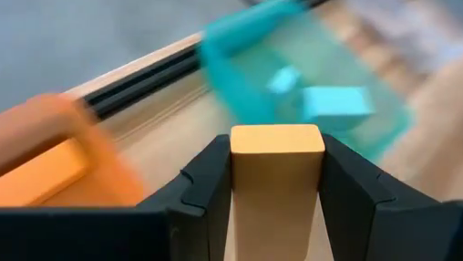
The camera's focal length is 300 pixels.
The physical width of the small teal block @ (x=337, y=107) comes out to 3.9 centimetres.
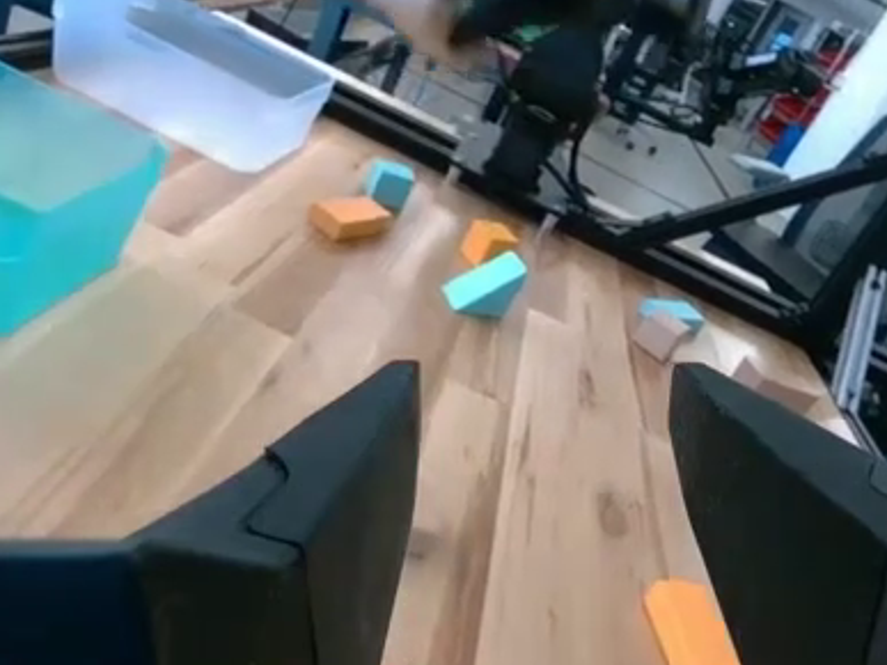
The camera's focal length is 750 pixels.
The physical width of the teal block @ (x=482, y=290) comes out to 4.0 centimetres.
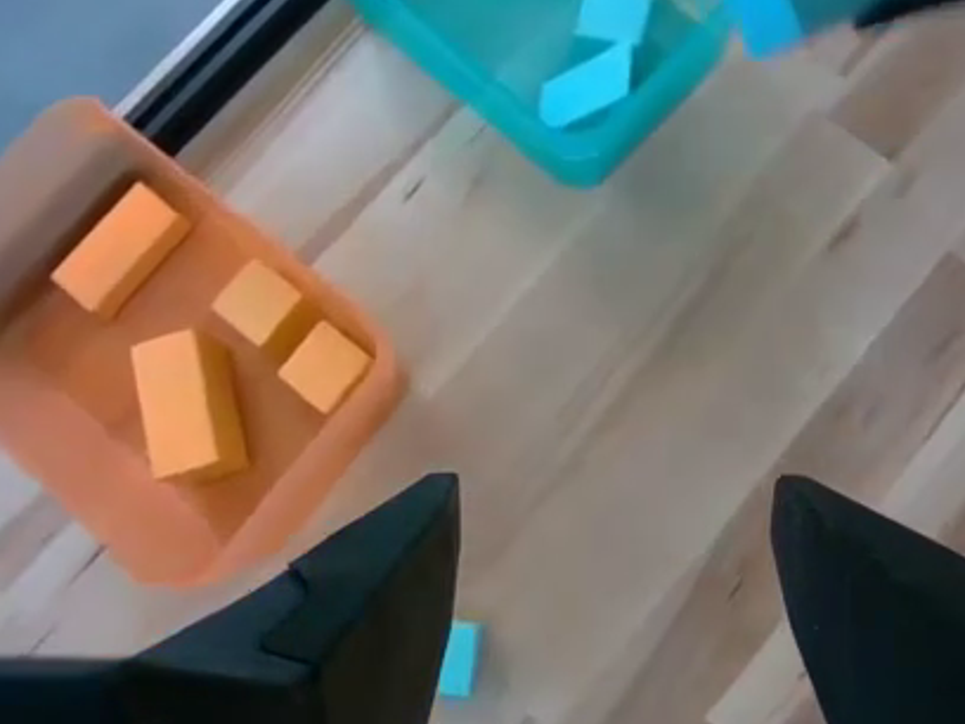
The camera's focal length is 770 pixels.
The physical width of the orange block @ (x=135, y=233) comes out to 3.2 centimetres.
